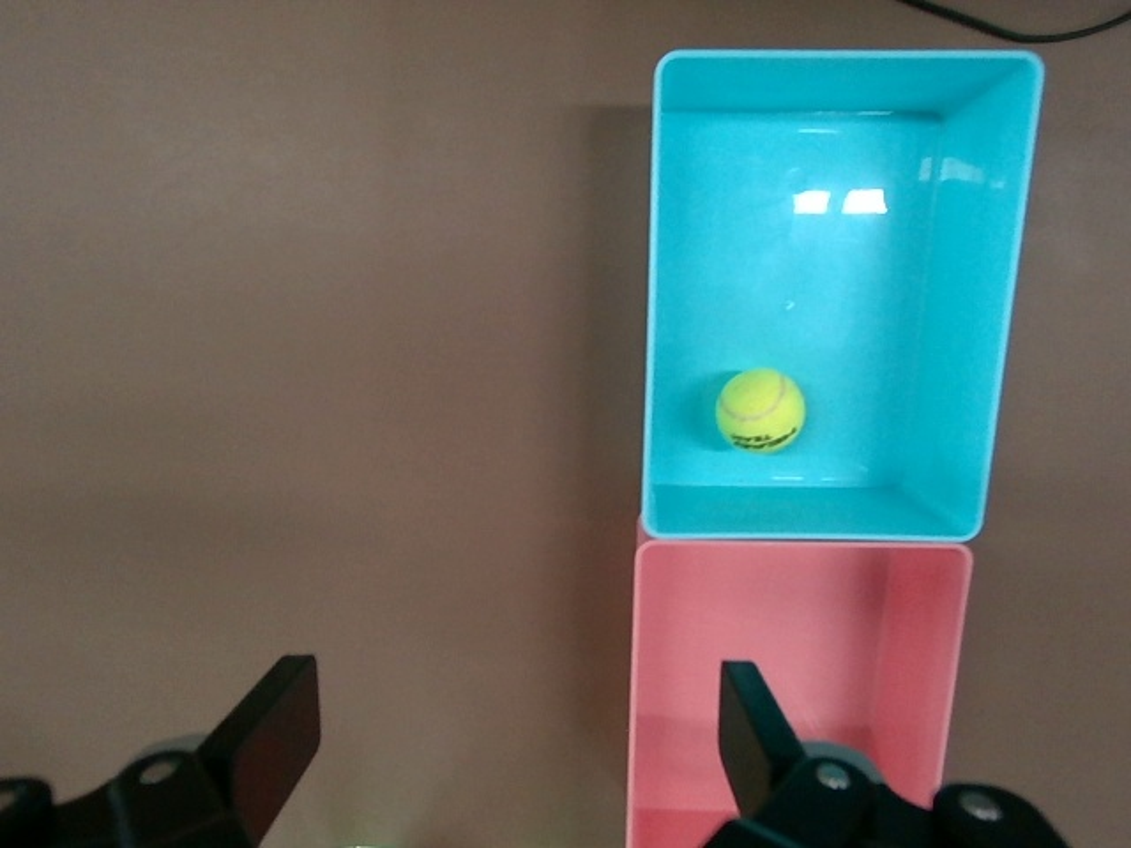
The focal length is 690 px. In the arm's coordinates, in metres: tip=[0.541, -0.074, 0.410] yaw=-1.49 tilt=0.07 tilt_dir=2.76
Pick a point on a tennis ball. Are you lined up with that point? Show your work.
Tennis ball: pixel (760, 410)
Spot straight below the gripper: (566, 413)
Offset right in the picture ≈ 0.145 m
Offset up in the picture ≈ 0.008 m
Picture right, in the arm's axes = (cos(yaw), sin(yaw)) = (cos(-1.49), sin(-1.49)) = (0.081, -0.997)
Picture up, in the arm's axes = (-sin(yaw), cos(yaw)) = (0.997, 0.081)
Move = offset right × picture right + offset up × picture up = 0.145 × (0.081, -0.997) + 0.008 × (0.997, 0.081) = (0.020, -0.144) m
New position = tip + move = (0.541, -0.074) + (0.020, -0.144) = (0.561, -0.218) m
Length of the move = √(0.020² + (-0.144)²) = 0.145 m
Lined up (within 0.02 m)? 0.145 ≥ 0.02, so no
